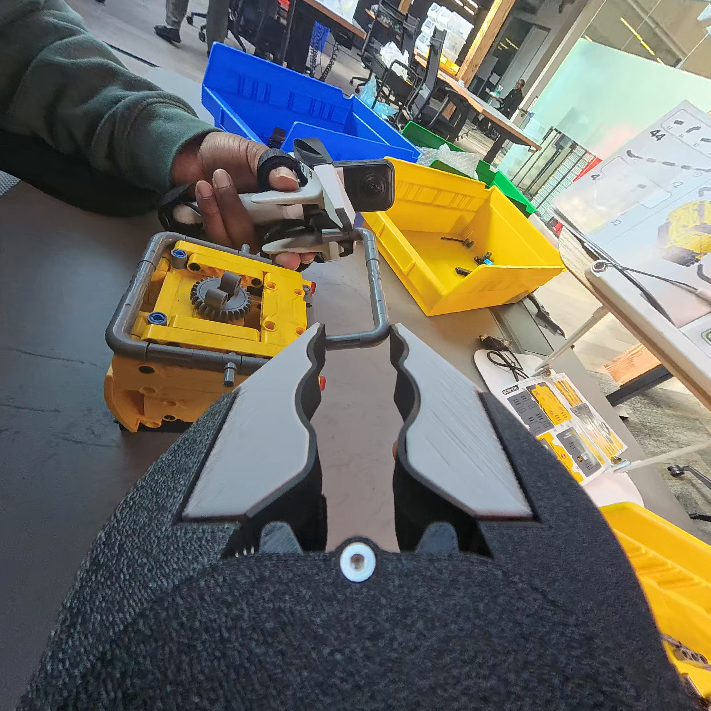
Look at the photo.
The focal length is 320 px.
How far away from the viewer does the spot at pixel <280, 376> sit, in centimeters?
10.1 centimeters
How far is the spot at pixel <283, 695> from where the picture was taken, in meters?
0.039 meters
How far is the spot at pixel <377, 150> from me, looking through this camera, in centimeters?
49.1 centimeters
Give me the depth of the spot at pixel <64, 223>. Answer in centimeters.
28.0 centimeters
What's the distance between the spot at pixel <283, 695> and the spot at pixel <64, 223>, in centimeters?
37.7 centimeters
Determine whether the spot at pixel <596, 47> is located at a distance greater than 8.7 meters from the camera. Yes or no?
No
